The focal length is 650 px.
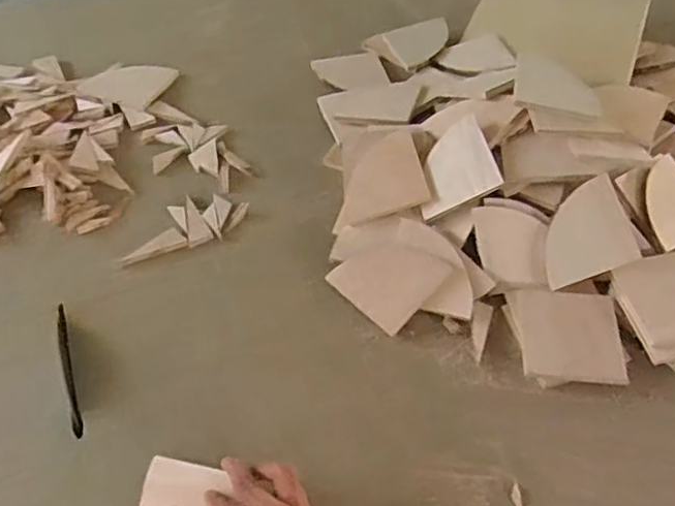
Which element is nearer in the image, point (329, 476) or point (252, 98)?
point (329, 476)

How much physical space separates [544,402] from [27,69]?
2.620ft

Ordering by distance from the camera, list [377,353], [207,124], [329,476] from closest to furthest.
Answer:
[329,476], [377,353], [207,124]

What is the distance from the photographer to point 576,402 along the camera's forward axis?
0.644 m

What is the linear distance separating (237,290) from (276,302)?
46 millimetres

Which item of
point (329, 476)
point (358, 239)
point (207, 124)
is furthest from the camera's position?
point (207, 124)

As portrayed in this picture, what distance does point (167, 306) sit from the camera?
0.700 metres

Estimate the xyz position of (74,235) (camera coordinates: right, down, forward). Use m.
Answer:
(-0.302, -0.020, 0.756)

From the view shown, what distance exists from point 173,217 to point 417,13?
523 millimetres

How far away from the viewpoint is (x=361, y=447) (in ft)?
2.025

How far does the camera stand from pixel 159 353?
26.36 inches

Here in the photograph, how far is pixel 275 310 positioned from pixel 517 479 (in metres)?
0.291

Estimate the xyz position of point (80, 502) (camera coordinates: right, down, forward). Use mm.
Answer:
(-231, 224, 588)

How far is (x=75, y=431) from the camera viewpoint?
2.054 ft

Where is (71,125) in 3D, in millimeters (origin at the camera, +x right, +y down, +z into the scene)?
(-345, -166, 855)

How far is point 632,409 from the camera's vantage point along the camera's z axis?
2.129ft

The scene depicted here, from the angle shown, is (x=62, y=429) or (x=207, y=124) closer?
(x=62, y=429)

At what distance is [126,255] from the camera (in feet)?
2.427

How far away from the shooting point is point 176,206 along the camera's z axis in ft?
2.584

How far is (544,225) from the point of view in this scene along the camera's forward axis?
2.350 ft

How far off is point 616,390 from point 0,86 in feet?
2.796

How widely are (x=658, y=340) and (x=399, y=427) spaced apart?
0.912 ft
